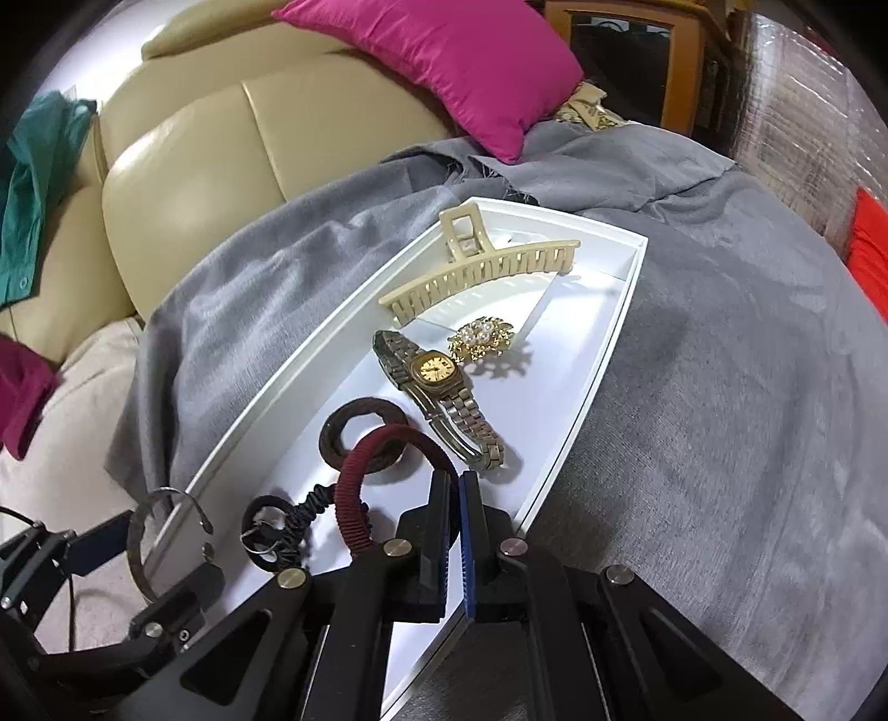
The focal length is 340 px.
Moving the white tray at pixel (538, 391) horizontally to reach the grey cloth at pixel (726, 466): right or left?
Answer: Right.
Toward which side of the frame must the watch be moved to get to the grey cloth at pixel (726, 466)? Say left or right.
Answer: Right.
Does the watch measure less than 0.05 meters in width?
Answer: Yes.
